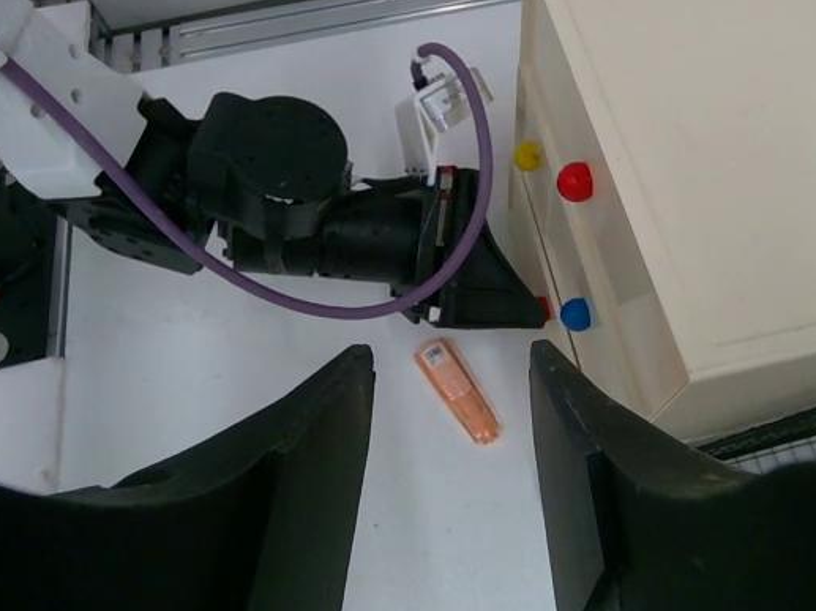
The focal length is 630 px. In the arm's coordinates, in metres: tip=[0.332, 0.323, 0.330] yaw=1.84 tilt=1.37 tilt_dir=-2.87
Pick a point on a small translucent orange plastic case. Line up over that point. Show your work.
Small translucent orange plastic case: pixel (436, 357)
Spot straight below the gripper: (461, 522)
Gap right in the picture ≈ -0.019 m
Gap up in the picture ≈ 0.112 m
Picture right, in the arm's axes = (cos(yaw), sin(yaw)) = (cos(1.84), sin(1.84)) = (-0.266, 0.964)
Picture up, in the arm's axes = (-sin(yaw), cos(yaw)) = (-0.964, -0.266)
Move = gap right · picture right + gap up · picture up = -0.019 · (-0.266, 0.964) + 0.112 · (-0.964, -0.266) = (-0.103, -0.048) m
Target = tip + move = (0.332, 0.323) + (-0.103, -0.048) = (0.229, 0.275) m
Length of the move = √((-0.103)² + (-0.048)²) = 0.114 m
Already lined up (within 0.02 m)? 0.114 ≥ 0.02, so no
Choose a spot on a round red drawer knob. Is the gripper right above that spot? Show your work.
Round red drawer knob: pixel (573, 177)
Spot straight below the gripper: (461, 522)
Gap right in the picture ≈ 0.053 m
Gap up in the picture ≈ 0.124 m
Picture right, in the arm's axes = (cos(yaw), sin(yaw)) = (cos(1.84), sin(1.84)) = (-0.266, 0.964)
Picture up, in the arm's axes = (-sin(yaw), cos(yaw)) = (-0.964, -0.266)
Move = gap right · picture right + gap up · picture up = 0.053 · (-0.266, 0.964) + 0.124 · (-0.964, -0.266) = (-0.134, 0.018) m
Target = tip + move = (0.332, 0.323) + (-0.134, 0.018) = (0.198, 0.341) m
Length of the move = √((-0.134)² + 0.018²) = 0.135 m
Lined up (within 0.02 m)? 0.135 ≥ 0.02, so no
